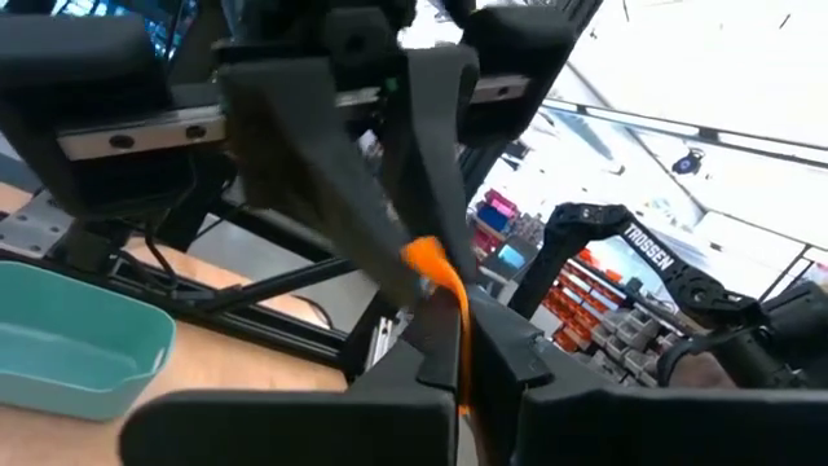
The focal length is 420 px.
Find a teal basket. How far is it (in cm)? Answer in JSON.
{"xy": [87, 338], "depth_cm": 39.5}
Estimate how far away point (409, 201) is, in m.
0.141
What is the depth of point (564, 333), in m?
3.640
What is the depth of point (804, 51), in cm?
316.4
